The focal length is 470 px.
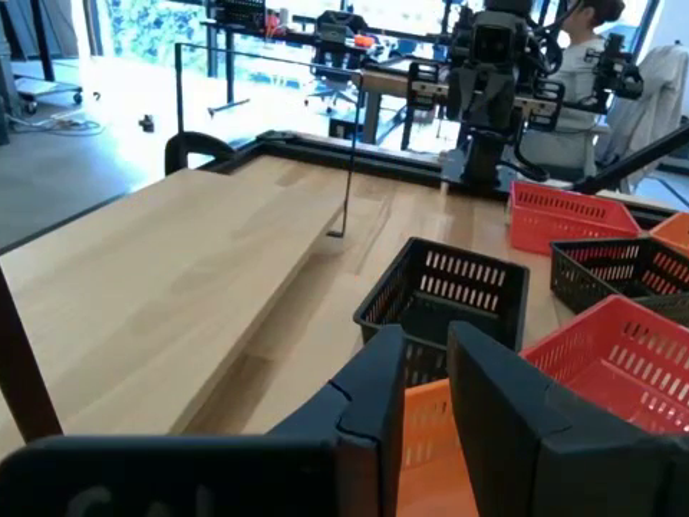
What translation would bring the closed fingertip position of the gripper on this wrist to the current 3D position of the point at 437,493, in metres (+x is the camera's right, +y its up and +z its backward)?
(0.036, -0.119, -0.160)

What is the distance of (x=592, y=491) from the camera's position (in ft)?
0.146

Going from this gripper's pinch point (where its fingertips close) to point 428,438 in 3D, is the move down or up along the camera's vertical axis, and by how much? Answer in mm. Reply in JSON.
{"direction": "down", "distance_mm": 90}

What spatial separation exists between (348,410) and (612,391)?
14.96 inches

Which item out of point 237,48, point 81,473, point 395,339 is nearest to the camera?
point 81,473

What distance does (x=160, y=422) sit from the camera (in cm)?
25.2

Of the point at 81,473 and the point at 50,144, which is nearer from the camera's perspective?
the point at 81,473

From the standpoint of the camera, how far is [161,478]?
0.037 metres

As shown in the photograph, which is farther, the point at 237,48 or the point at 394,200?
the point at 237,48

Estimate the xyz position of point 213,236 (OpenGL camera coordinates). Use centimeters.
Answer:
(-12.4, 2.1, -45.3)

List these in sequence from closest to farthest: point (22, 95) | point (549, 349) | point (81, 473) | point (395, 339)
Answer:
point (81, 473)
point (395, 339)
point (549, 349)
point (22, 95)

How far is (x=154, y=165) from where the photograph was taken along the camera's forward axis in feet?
11.773

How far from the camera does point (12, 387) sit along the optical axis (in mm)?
136

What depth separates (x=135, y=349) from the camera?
302 millimetres

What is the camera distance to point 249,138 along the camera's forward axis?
0.802 meters

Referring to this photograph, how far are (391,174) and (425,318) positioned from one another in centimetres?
41.5

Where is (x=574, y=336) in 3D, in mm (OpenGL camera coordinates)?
(181, -61, -350)

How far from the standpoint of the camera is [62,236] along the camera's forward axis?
0.414 meters

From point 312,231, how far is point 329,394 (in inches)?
16.84

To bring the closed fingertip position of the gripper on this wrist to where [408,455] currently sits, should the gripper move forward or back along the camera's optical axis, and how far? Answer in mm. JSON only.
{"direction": "forward", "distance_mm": 170}

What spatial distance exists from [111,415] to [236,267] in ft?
0.573

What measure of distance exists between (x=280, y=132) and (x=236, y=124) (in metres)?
2.872

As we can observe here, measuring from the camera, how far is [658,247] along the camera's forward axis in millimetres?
511

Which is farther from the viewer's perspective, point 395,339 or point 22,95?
point 22,95

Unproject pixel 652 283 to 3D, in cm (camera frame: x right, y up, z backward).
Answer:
(36.4, -3.0, -51.9)

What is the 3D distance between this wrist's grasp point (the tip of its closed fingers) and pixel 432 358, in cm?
20.9

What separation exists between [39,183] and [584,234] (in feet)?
11.302
